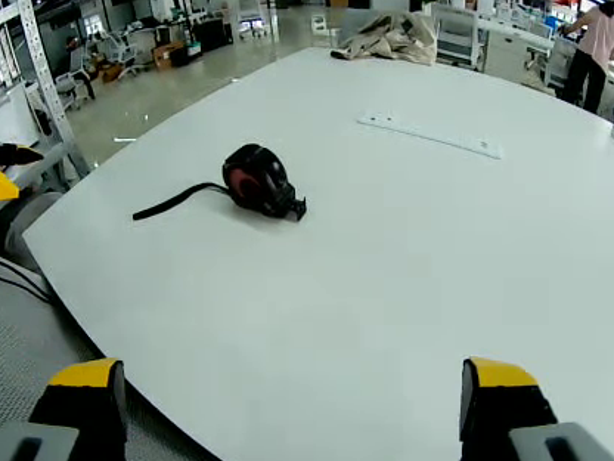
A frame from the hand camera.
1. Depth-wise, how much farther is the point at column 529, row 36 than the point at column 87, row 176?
Approximately 154.7 centimetres.
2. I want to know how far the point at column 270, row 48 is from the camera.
About 398.5 centimetres from the camera.
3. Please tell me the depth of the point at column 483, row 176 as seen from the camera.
I'd estimate 44.7 centimetres.
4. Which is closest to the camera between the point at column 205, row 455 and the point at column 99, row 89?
Pretty sure it's the point at column 205, row 455.
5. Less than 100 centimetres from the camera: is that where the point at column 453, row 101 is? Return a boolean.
true
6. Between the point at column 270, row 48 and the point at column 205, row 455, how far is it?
Close to 475.0 centimetres.
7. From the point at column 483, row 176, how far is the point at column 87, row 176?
Best guess: 76.3 centimetres.
